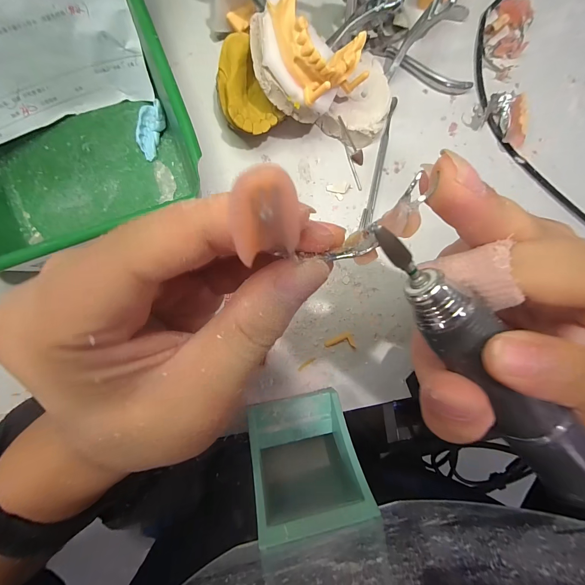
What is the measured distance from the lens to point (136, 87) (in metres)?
0.234

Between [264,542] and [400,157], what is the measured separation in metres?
0.314

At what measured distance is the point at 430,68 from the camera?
0.918 feet

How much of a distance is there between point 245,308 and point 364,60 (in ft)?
0.944

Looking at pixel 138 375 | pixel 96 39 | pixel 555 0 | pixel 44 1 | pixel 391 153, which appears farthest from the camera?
pixel 555 0

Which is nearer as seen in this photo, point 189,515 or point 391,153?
point 391,153

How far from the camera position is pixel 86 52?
0.697 ft

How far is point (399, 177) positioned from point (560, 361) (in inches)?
9.16

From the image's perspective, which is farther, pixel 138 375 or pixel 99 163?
pixel 99 163

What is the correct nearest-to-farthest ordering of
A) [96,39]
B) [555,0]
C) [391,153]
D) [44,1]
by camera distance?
[44,1]
[96,39]
[391,153]
[555,0]

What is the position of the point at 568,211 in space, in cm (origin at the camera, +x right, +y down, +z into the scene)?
(27.6, -8.1, 29.3)

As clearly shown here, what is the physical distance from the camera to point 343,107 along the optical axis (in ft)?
0.833

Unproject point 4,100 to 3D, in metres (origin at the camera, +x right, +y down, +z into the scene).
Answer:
(-0.205, -0.137, 0.208)

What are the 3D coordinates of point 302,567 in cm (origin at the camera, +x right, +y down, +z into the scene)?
(0.6, 15.8, 16.8)

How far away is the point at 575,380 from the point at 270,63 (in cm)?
23.3

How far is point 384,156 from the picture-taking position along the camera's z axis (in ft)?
0.885

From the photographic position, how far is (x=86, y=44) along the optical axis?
8.23 inches

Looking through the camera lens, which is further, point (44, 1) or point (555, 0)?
point (555, 0)

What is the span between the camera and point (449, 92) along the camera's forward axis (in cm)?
28.4

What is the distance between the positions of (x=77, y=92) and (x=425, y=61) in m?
0.306

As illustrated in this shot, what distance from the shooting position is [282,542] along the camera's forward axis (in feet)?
0.562

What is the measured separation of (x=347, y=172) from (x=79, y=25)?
0.220 meters

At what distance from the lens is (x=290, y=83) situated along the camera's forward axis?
204mm
